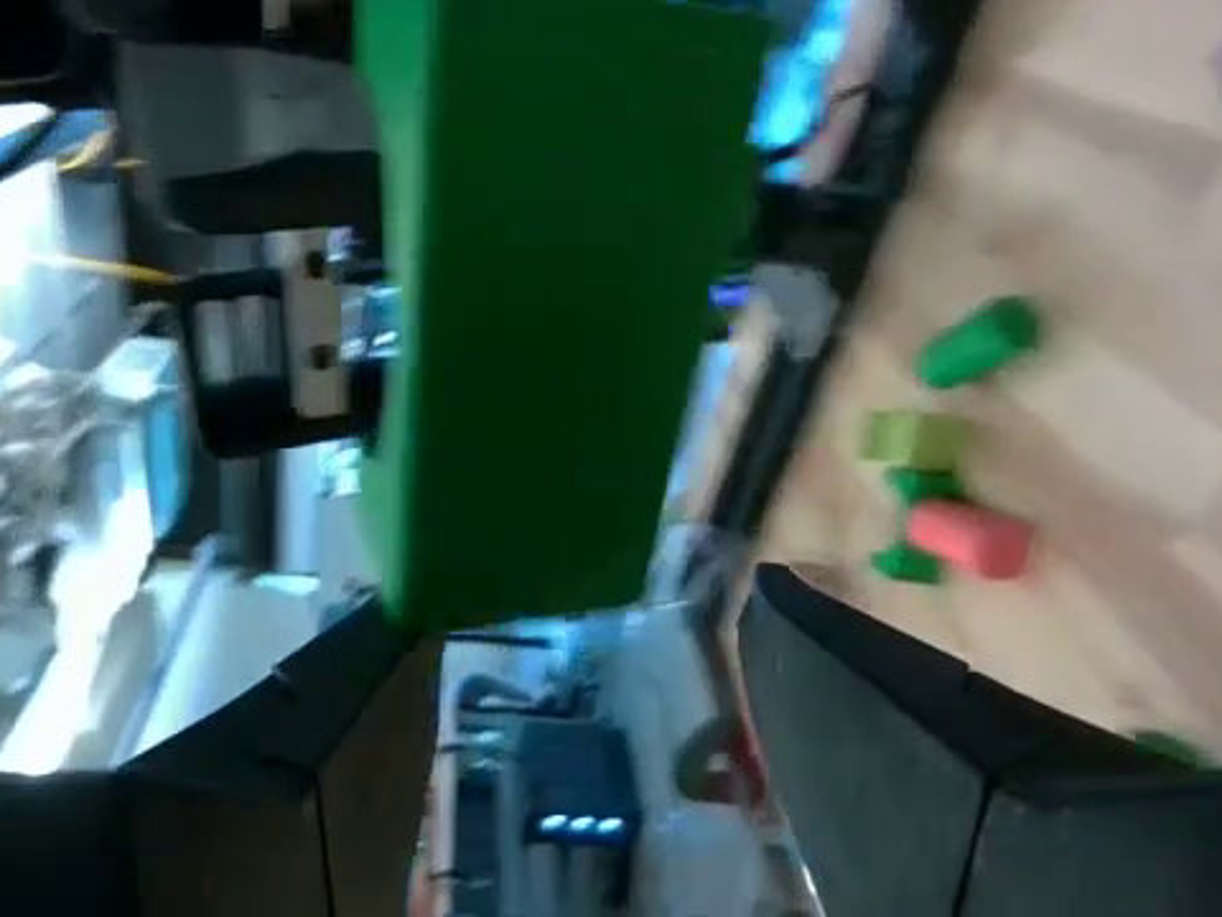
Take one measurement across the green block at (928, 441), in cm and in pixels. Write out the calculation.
True size ≈ 5.4 cm
Endpoints: (867, 431), (963, 447)
Apparent size = √((963 - 867)² + (447 - 431)²) = 97 px
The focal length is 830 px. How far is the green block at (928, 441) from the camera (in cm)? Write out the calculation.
Distance = focal length × true size / apparent size = 830 × 5.4 / 97 = 46.2 cm
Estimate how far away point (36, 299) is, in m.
3.677
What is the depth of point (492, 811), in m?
3.602
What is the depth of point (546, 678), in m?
4.445
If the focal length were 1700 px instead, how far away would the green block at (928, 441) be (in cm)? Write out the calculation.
Distance = focal length × true size / apparent size = 1700 × 5.4 / 97 = 94.6 cm
